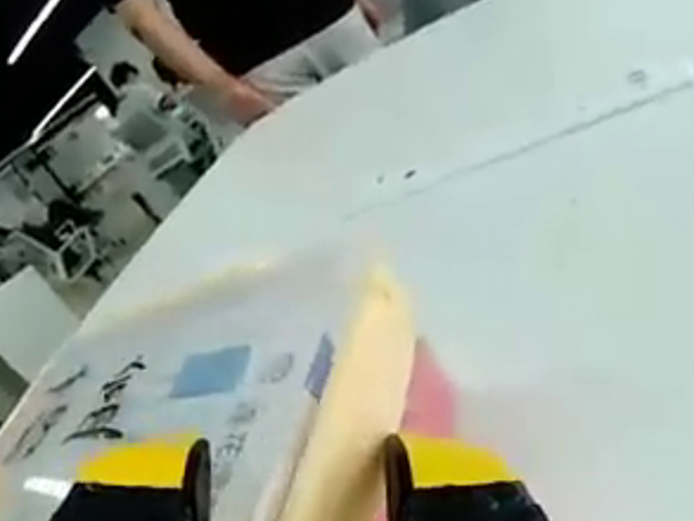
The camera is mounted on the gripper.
### depth of point x=193, y=318
In metres, please.
0.202

### What depth does the camera see point x=309, y=358 at, in metres?
0.141

### State how much farther from the camera point x=27, y=375 is than point x=425, y=145. In metres, please.
1.168

### How far do you reckon point x=425, y=145 is from point x=193, y=318, in metres?
0.317

### Find the distance between point x=538, y=188 and the camera. In metres, please.
0.304

